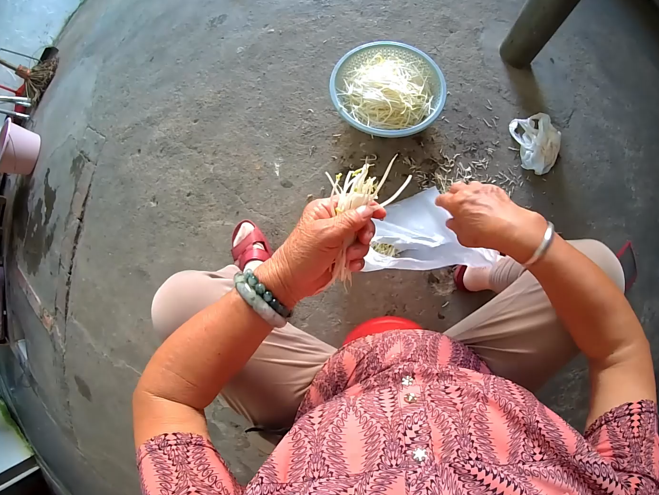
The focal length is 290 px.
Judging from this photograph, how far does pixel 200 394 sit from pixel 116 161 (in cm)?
111.3

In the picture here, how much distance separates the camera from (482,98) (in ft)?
2.27

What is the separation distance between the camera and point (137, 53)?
948 mm

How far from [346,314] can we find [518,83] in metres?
0.88

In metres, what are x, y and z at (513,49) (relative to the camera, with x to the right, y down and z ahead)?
(0.538, -0.590, 0.587)

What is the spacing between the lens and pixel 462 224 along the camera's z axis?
32.4cm

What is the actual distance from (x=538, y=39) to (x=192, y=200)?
1132 mm

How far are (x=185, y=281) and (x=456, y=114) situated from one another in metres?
0.77

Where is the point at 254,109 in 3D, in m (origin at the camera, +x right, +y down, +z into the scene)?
(-0.234, -0.417, 0.799)

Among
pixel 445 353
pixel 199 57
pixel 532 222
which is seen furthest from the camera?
pixel 199 57

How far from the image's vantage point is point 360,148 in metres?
0.74

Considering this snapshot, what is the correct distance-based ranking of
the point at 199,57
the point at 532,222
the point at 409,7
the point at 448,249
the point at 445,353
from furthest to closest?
the point at 199,57
the point at 409,7
the point at 448,249
the point at 445,353
the point at 532,222

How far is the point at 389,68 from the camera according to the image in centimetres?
63.5

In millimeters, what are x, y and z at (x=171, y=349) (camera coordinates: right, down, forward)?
(-154, 99, 241)

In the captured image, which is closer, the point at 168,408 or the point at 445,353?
the point at 168,408

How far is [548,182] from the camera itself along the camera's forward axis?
665 millimetres

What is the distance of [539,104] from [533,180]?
280mm

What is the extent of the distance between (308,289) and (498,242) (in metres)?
0.21

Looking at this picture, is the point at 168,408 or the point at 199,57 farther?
the point at 199,57

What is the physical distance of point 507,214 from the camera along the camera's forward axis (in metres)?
0.28

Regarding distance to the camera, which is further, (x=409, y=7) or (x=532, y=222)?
(x=409, y=7)

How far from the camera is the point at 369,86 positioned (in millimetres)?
638

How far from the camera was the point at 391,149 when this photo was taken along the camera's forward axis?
28.53 inches
